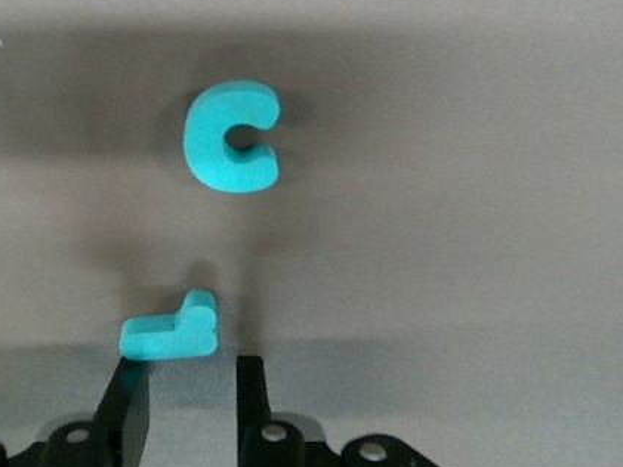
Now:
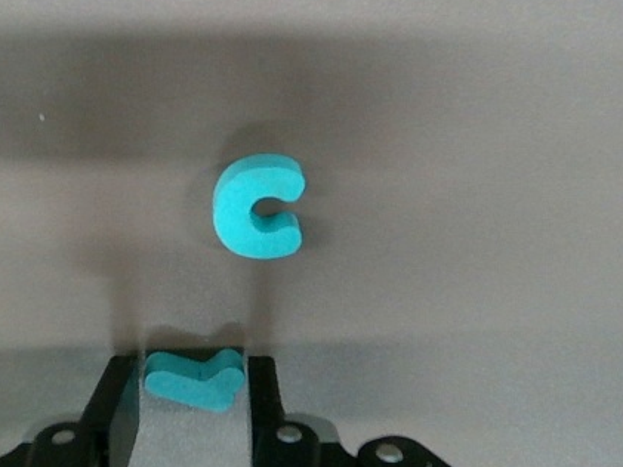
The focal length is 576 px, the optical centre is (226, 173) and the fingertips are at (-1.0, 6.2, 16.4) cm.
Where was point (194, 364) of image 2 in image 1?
[168, 317]
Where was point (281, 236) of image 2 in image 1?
[257, 167]
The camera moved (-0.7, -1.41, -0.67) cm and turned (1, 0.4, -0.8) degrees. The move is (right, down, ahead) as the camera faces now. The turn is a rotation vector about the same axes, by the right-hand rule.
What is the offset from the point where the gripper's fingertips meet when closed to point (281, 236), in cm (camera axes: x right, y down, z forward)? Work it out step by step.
In image 1: (257, 167)
Lens distortion: small
With the camera's turn undone = (257, 167) rotated by (-1, -0.4, 0.8) degrees = (253, 177)
Disparity in y = 177 - 236 = -59 px
Pixels from centre = 177 - 173 = 4 px
Depth = (focal length * move down - pixels from centre * move ahead) / disparity = (576 * (-1.41) - 4 * (-0.67)) / (-59) = (-812.16 - (-2.68)) / (-59) = -809.48 / (-59) = 13.7 cm
Right of the camera = (x - centre x) * depth / focal length = (281 - 226) * 13.7 / 576 = 1.3 cm
Down from the camera = (y - centre y) * depth / focal length = (236 - 173) * 13.7 / 576 = 1.5 cm
Offset = (right, down, depth) - fingertips = (1.3, 1.5, 13.7) - (-1.0, 6.2, 16.4) = (2.3, -4.7, -2.7) cm
Is that point where the fingertips would close? no
